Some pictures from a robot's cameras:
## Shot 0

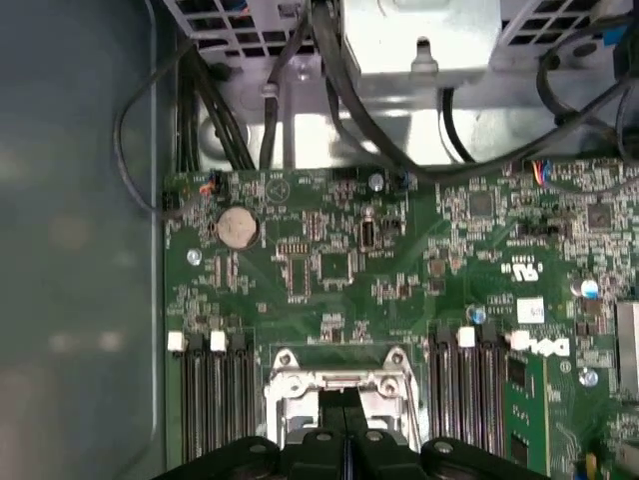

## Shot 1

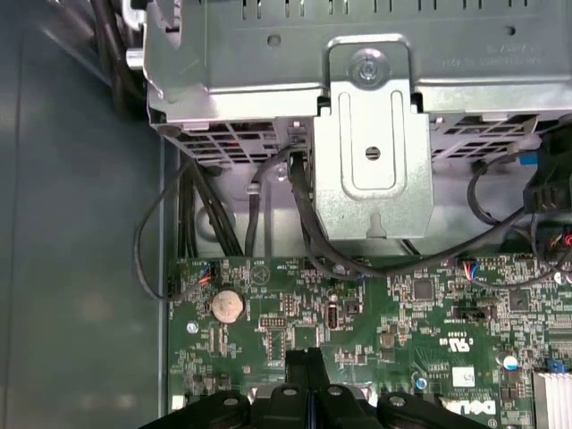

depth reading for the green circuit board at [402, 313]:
221 millimeters.
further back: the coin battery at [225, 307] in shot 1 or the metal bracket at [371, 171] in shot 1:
The coin battery.
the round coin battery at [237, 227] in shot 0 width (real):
22 millimeters.
